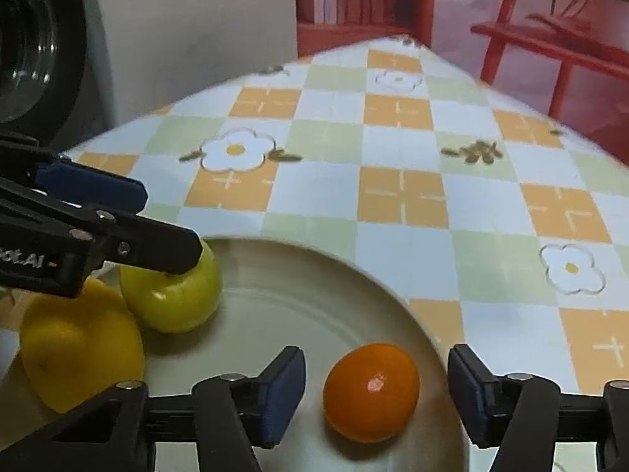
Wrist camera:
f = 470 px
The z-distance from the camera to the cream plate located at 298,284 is 21.9 centimetres.
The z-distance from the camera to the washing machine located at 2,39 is 75.3 centimetres.
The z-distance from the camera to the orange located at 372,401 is 16.1 centimetres.
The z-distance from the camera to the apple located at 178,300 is 18.1 centimetres.
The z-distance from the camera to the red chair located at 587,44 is 65.6 centimetres.
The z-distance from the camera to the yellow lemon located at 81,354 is 14.6 centimetres.
